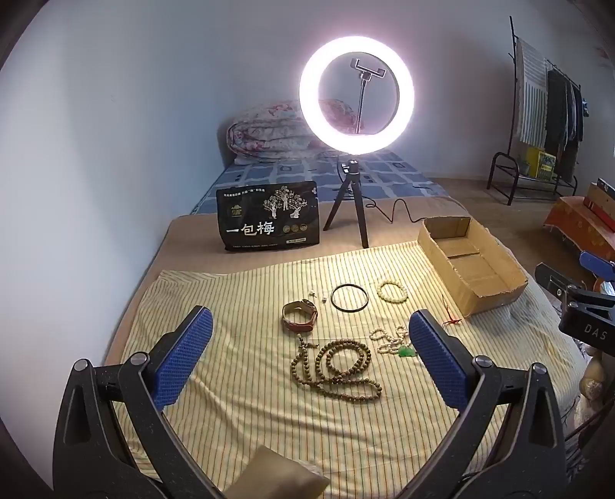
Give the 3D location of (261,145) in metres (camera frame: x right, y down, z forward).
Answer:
(-0.247, -0.516, 1.178)

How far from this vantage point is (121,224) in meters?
0.426

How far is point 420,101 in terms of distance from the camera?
1474 mm

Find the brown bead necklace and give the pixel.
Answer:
[338, 369]

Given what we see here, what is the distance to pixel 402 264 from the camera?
1.601ft

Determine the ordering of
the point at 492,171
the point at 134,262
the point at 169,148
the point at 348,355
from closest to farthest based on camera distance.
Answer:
the point at 348,355
the point at 134,262
the point at 169,148
the point at 492,171

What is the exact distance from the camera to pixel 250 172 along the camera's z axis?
3.661ft

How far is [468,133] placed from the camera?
158.6cm

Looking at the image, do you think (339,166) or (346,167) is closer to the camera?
(346,167)

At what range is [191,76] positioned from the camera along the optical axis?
71.2 centimetres

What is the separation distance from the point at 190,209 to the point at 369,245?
660 mm

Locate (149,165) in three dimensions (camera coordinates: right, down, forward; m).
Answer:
(-0.447, -0.218, 0.536)

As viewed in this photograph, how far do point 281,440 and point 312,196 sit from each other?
1.568ft

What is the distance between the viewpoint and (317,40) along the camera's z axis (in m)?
1.174

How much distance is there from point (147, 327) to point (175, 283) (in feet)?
0.422

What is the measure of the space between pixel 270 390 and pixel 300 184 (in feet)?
1.375

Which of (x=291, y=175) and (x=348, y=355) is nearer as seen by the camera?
(x=348, y=355)

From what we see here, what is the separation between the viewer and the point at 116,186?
400 millimetres

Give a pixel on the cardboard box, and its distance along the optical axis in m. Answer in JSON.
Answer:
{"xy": [471, 263], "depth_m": 0.460}
